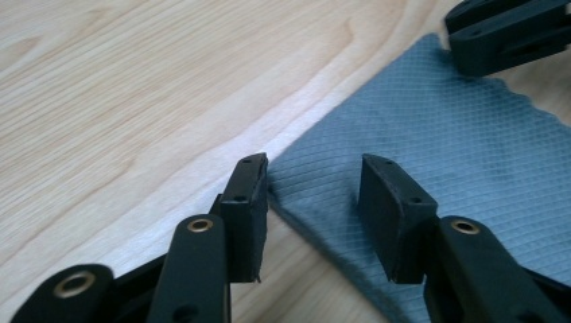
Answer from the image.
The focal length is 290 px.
> What depth would a depth sensor at the camera report for the spot at pixel <397, 288>?
8.4 cm
> Is the cloth at <458, 147> more than 20 cm from where the picture was taken?
no
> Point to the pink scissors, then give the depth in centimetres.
no pink scissors in this image
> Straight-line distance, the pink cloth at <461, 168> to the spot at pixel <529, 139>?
no pink cloth visible
> What's the distance to the spot at pixel <167, 228> from the camera position?
10.8 cm
